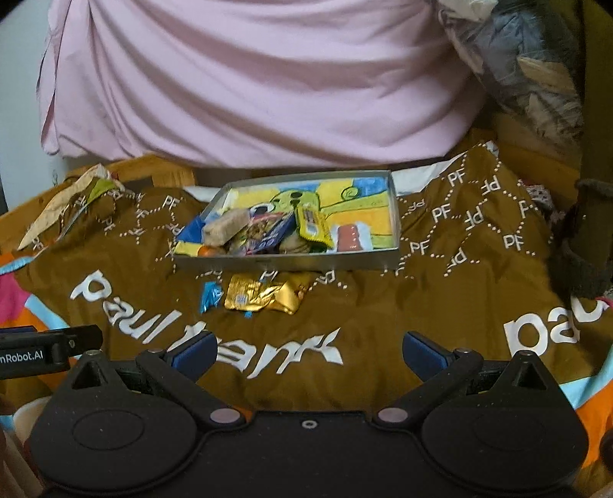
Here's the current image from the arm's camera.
Question: What's the distance between the spot at pixel (241, 245) and the spot at pixel (381, 115) (metres)?
Answer: 0.396 meters

Question: If I'm looking through this camera, how far away is the spot at pixel (398, 219) (metres)?
Answer: 0.392 meters

Question: Which has the larger distance to the camera, the spot at pixel (241, 245) or the spot at pixel (381, 115)?
Answer: the spot at pixel (381, 115)

Question: Does the spot at pixel (125, 231) sit beyond the 0.23 meters mark from the camera?
Answer: yes

Question: i need the depth for the spot at pixel (147, 82)
Give it in metres.
Answer: 0.491 meters

Question: What's the z-distance of the spot at pixel (368, 30) from the camera (metres)?
Answer: 0.470 meters

Question: Tell me the distance from the viewpoint to the spot at pixel (158, 48). Give it in metres.
Answer: 0.440 meters

Question: Estimate, in the real 3D scene, the distance from the spot at pixel (158, 48) to the spot at pixel (125, 231). Give it in metres.
Answer: 0.432 meters

